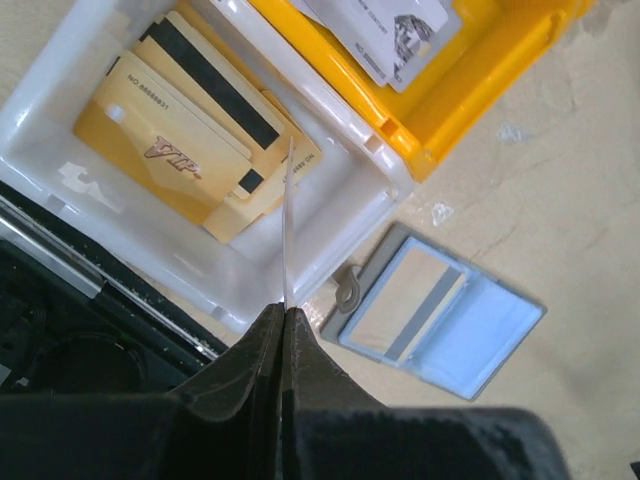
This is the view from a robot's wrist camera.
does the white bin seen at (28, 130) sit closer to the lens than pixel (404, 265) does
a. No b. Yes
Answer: b.
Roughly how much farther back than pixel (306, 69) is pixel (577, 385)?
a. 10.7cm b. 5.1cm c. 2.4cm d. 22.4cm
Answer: d.
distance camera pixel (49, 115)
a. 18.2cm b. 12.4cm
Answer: a.
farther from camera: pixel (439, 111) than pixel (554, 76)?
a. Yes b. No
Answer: b.
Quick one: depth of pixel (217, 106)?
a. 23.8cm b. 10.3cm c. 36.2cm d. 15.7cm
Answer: a.
